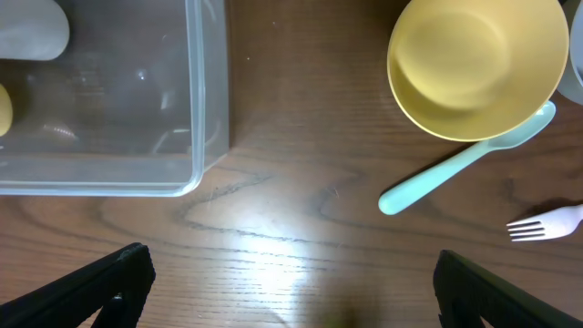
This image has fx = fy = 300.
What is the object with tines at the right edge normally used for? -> Picking up food to eat
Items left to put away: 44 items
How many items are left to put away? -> There are 44 items left to put away.
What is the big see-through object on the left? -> It is a clear plastic bin.
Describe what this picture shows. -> A gripper's dark fingers are over a wooden table that holds a clear plastic bin, a yellow bowl and some plastic cutlery.
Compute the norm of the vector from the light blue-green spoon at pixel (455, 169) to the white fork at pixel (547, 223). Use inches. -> 3.6 inches
